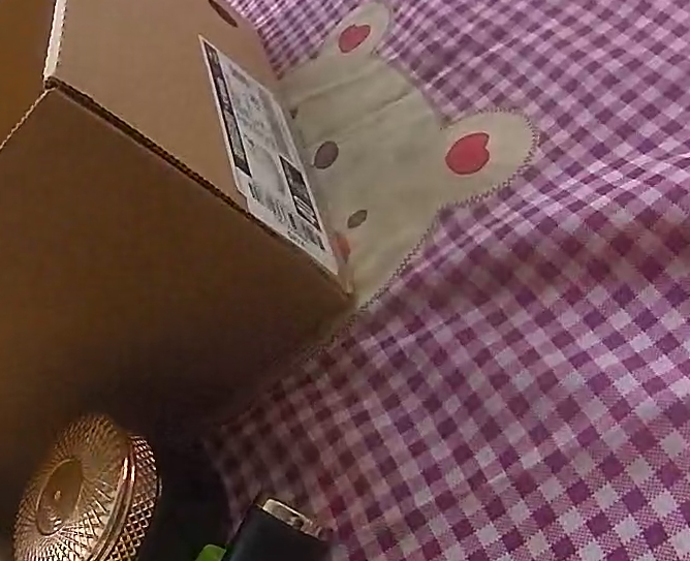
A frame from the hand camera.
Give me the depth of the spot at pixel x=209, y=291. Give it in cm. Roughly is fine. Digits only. 20
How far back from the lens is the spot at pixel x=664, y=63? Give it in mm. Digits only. 191
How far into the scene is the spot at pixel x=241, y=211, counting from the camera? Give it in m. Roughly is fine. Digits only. 0.19
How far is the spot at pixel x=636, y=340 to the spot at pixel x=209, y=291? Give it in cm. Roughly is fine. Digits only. 11
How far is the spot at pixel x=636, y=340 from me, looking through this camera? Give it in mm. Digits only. 160
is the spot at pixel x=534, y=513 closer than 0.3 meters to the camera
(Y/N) Y.
